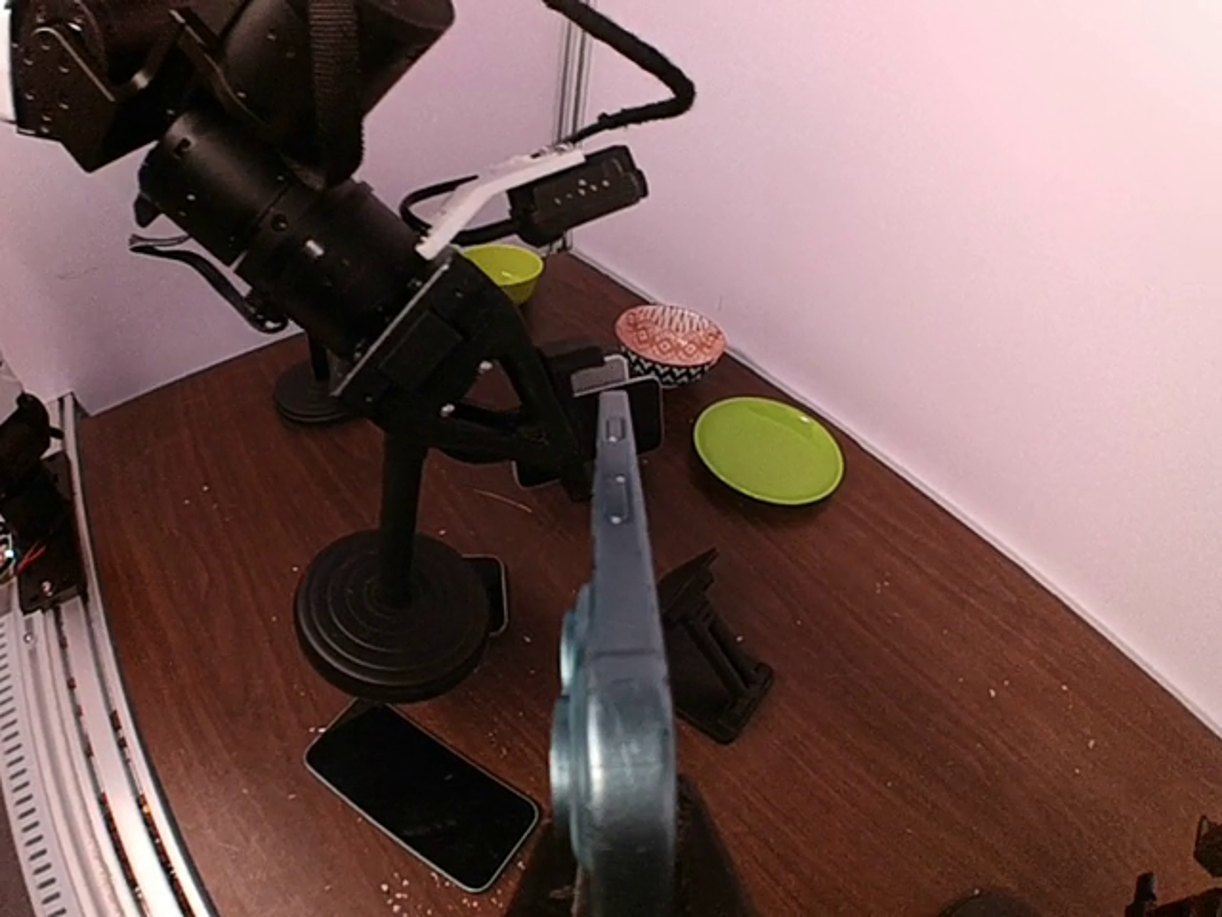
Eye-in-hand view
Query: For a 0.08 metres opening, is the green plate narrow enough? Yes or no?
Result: no
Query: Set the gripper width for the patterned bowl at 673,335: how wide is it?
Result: Best guess: 0.113 metres.
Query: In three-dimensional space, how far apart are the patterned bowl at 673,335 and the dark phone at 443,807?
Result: I get 0.545 metres.
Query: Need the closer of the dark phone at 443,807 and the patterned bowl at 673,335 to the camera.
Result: The dark phone, I think.
